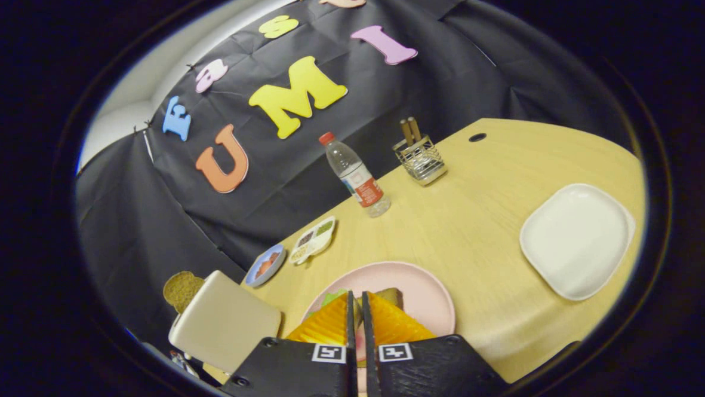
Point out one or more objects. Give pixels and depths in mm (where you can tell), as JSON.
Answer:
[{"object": "cream toaster", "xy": [225, 324], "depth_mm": 170}, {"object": "water bottle", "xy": [357, 174]}, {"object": "pink plate", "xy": [422, 288], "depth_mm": 179}, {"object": "white divided dish", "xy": [313, 240], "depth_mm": 520}, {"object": "leafy greens", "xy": [332, 296]}, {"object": "wire utensil holder", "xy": [421, 158]}]

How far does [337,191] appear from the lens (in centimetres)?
82.4

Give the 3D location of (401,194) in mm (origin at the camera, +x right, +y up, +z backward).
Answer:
(120, 12, -462)

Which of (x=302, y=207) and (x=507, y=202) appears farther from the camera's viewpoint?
(x=302, y=207)

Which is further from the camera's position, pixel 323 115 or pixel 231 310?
pixel 323 115

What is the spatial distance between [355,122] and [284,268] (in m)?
0.652

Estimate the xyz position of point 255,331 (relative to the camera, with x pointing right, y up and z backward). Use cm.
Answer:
(-16.2, -24.1, -20.3)

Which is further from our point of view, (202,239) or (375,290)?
(202,239)

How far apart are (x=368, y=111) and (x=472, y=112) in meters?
0.481

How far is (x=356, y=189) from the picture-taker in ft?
1.366

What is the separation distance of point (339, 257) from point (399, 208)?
0.176 m

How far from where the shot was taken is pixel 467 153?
0.414 metres

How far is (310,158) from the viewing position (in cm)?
77.5

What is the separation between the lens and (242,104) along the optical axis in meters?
0.675

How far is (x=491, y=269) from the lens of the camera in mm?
152

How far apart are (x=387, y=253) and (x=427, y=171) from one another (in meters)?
0.226

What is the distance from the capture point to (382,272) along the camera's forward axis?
0.237 m

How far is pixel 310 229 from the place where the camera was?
1.994 ft
